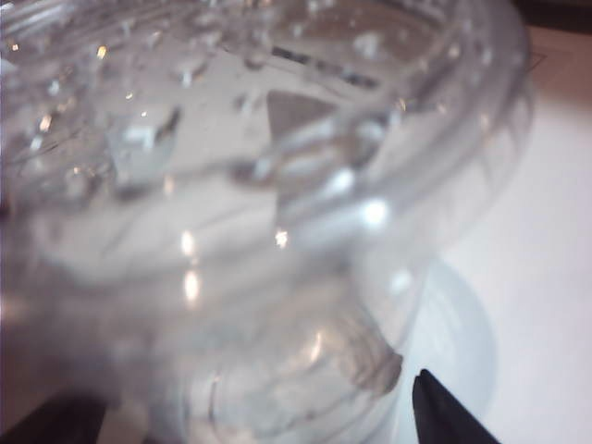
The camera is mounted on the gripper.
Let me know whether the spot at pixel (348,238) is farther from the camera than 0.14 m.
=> Yes
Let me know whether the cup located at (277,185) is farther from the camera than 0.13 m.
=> Yes
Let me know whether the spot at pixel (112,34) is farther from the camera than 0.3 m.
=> Yes
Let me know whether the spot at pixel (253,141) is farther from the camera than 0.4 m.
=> No
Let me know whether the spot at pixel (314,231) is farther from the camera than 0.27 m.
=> No
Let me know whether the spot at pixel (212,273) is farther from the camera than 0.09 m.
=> Yes
